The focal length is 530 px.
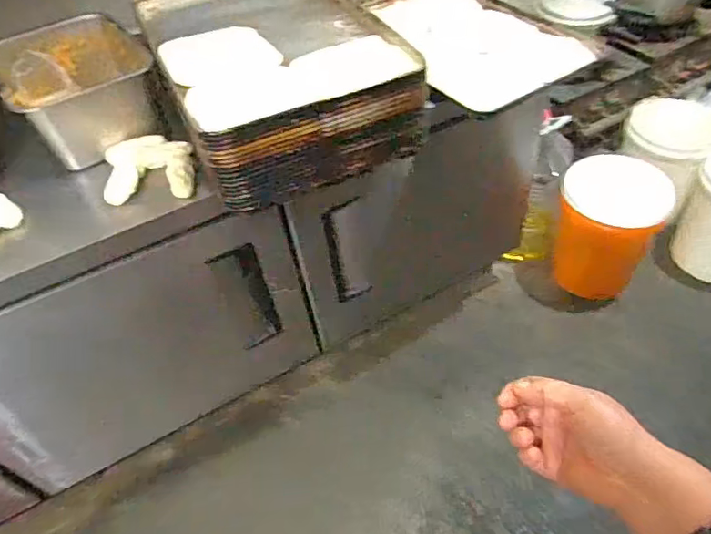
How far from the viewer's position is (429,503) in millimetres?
1343

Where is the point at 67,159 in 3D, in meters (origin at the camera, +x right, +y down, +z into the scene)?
(-0.555, -0.205, 1.076)

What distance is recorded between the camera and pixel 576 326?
171.6 cm

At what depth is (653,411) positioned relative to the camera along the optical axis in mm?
1666

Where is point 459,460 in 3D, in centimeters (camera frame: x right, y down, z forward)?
(29.6, 55.0, 144.9)

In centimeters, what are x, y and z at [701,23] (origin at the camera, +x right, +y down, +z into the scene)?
(137.2, -96.1, 205.2)

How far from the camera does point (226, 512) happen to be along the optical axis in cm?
136.5

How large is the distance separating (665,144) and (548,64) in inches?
32.44

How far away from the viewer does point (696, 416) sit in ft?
5.34

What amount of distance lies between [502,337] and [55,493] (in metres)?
1.36

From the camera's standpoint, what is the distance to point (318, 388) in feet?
5.01

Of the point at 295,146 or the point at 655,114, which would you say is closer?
the point at 295,146

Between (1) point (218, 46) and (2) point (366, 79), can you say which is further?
(1) point (218, 46)

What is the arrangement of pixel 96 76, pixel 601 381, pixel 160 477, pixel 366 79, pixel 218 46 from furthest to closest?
1. pixel 601 381
2. pixel 160 477
3. pixel 96 76
4. pixel 218 46
5. pixel 366 79

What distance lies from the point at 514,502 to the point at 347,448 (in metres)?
0.47

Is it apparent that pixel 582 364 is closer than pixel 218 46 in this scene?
No

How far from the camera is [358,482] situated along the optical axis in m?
1.40

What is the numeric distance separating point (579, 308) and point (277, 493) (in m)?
1.11

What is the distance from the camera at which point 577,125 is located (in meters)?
1.86

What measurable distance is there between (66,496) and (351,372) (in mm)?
800

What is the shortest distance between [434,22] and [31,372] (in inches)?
52.11

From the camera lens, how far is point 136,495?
138.7 centimetres

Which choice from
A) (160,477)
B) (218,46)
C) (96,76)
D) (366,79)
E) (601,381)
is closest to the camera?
(366,79)
